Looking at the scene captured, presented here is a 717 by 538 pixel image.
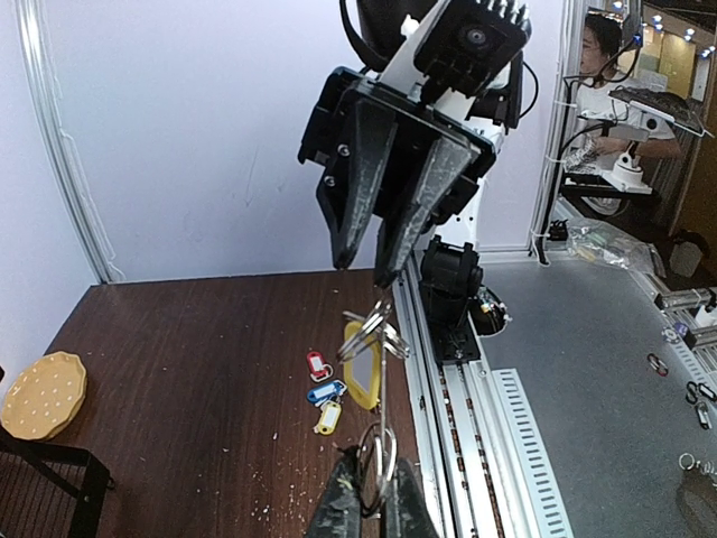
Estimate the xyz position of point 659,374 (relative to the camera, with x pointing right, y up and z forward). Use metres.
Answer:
(0.478, -0.156, 0.482)

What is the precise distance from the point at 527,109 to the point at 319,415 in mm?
622

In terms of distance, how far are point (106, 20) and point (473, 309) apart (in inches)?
33.92

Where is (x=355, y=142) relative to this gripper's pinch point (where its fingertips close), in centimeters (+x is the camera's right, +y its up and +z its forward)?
(-0.7, 11.2, 6.3)

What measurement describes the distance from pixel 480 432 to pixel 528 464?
0.254 ft

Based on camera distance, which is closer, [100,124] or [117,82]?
[117,82]

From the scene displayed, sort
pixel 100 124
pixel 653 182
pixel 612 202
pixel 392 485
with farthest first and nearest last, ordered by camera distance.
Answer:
pixel 653 182 → pixel 612 202 → pixel 100 124 → pixel 392 485

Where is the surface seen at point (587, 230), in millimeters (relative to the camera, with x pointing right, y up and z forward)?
(520, 118, 792)

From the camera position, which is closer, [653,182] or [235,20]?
[235,20]

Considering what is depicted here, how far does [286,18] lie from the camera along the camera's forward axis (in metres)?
0.51

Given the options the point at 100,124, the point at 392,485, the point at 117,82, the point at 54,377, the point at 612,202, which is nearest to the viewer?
the point at 392,485

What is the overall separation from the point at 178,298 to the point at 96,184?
1.059ft

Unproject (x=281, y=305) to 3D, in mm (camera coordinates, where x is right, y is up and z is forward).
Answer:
(-157, -45, 662)

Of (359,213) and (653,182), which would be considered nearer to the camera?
(359,213)

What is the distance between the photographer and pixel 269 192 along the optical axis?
0.70 m

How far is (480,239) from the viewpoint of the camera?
77.6cm

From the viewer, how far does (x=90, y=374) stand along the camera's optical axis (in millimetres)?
517

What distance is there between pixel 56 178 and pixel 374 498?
0.90m

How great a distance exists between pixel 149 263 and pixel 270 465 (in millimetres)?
593

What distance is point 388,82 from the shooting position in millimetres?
183

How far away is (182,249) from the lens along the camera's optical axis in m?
0.76

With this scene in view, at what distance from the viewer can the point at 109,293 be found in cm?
70.3

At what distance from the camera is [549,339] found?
0.57 meters

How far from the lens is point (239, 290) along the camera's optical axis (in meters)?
0.70

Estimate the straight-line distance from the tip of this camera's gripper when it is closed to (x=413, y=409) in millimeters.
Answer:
413

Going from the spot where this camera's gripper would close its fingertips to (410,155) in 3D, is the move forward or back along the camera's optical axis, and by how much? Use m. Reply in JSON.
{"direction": "forward", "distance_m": 0.093}

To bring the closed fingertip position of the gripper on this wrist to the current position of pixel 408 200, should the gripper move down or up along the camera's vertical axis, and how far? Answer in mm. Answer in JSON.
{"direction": "up", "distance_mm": 87}
